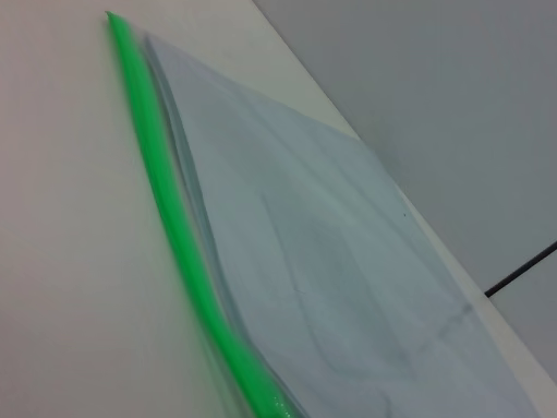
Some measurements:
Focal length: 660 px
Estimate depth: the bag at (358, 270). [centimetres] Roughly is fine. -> 36 centimeters
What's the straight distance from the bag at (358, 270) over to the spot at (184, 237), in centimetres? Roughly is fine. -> 12 centimeters
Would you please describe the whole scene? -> A thin, pale grey-blue, plastic-looking item with a bright green strip along one edge lies on a whitish surface. A plain grey area fills the upper right, crossed by a short dark line near the right edge.
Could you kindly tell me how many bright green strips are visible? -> One.
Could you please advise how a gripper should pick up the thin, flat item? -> Pinch its thicker edge strip gently.
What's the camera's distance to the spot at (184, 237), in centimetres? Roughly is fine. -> 27 centimeters
